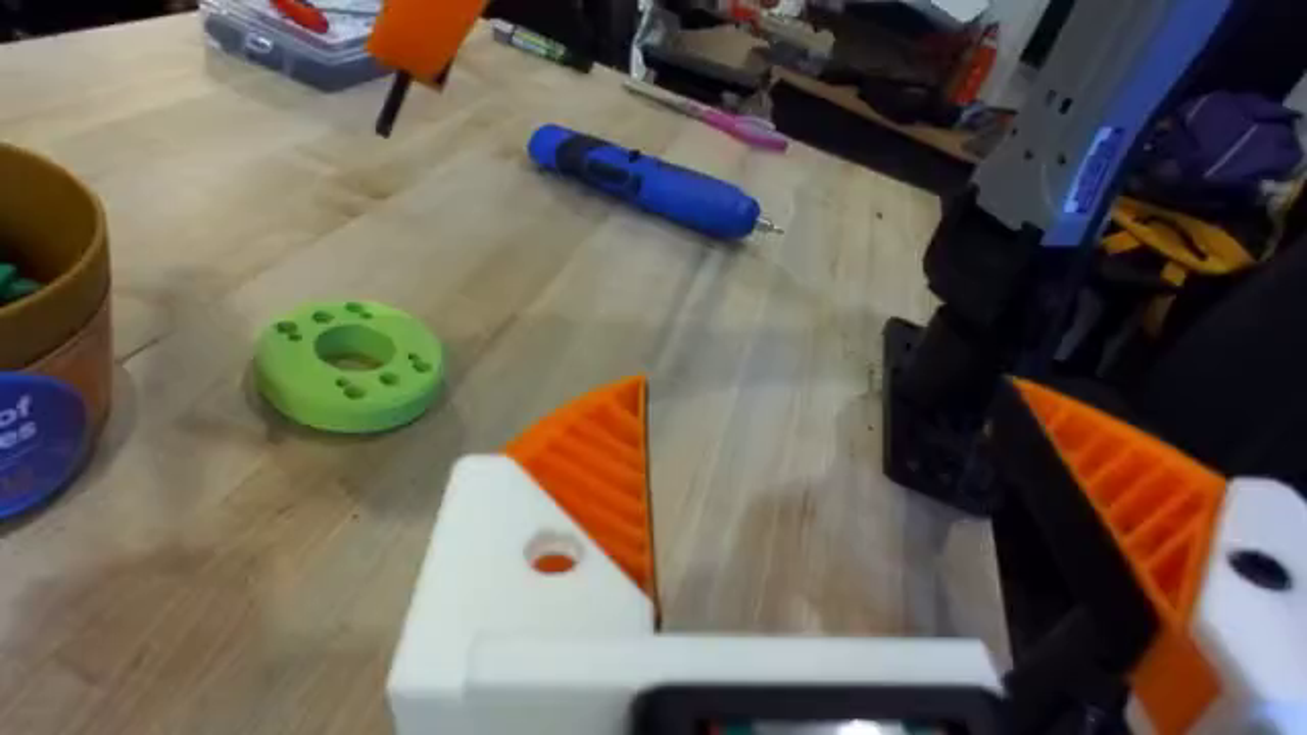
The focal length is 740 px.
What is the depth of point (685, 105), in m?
0.89
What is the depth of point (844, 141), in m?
1.82
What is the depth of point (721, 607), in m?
0.34
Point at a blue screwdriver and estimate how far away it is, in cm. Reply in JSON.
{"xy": [668, 190], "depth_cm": 61.2}
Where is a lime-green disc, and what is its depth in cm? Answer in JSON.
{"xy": [348, 354], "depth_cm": 38.8}
